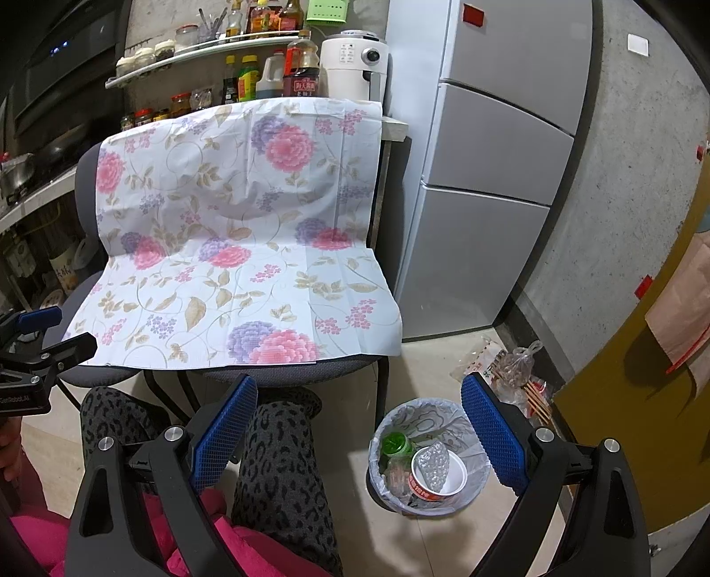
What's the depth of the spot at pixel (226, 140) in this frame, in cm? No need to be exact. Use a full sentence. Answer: Looking through the camera, the spot at pixel (226, 140) is about 48 centimetres away.
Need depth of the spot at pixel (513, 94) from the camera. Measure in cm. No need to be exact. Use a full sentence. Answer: The camera is separated from the spot at pixel (513, 94) by 44 centimetres.
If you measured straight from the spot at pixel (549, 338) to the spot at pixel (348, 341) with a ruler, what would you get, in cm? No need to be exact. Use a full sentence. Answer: The spot at pixel (549, 338) and the spot at pixel (348, 341) are 90 centimetres apart.
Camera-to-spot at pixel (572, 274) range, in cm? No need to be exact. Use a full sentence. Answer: The distance from the camera to the spot at pixel (572, 274) is 75 centimetres.
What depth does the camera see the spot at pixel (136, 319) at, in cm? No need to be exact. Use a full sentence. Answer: The camera sees the spot at pixel (136, 319) at a depth of 41 centimetres.
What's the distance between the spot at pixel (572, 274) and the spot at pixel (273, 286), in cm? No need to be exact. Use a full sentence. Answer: The real-world distance between the spot at pixel (572, 274) and the spot at pixel (273, 286) is approximately 96 centimetres.
